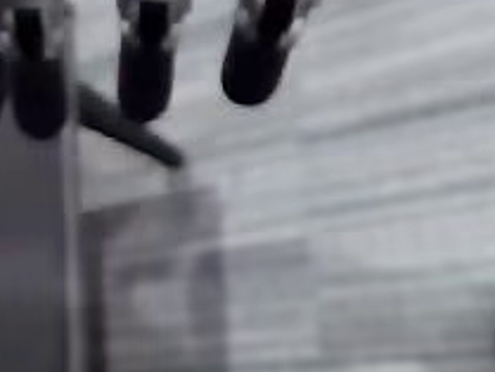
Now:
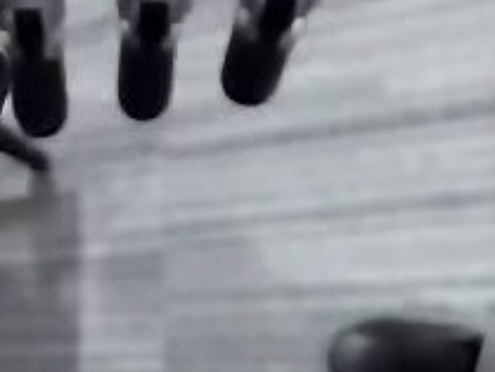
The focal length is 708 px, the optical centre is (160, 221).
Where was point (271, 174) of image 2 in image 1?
[420, 148]
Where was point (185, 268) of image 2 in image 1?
[335, 251]
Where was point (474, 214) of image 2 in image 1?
out of view
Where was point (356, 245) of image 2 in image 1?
out of view
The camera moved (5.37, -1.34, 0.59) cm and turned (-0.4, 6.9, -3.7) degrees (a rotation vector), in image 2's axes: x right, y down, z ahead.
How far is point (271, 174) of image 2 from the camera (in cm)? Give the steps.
In image 1: (420, 148)
Lens distortion: small
Corrected for the turn = (420, 148) rotated by (0.4, -6.9, 3.7) degrees = (331, 159)
Disparity in x = 331 - 271 = 60 px
Pixels from centre = 331 - 160 = 171 px
Depth = (focal length · move right - pixels from centre · move ahead) / disparity = (708 · 5.37 - 171 · 0.59) / 60 = (3801.96 - 100.89) / 60 = 3701.07 / 60 = 61.7 cm
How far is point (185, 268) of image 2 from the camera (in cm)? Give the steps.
In image 1: (335, 251)
Lens distortion: small
Corrected for the turn = (335, 251) rotated by (0.4, -6.9, 3.7) degrees = (245, 254)
Disparity in x = 245 - 185 = 60 px
Pixels from centre = 245 - 160 = 85 px
Depth = (focal length · move right - pixels from centre · move ahead) / disparity = (708 · 5.37 - 85 · 0.59) / 60 = (3801.96 - 50.15) / 60 = 3751.81 / 60 = 62.5 cm
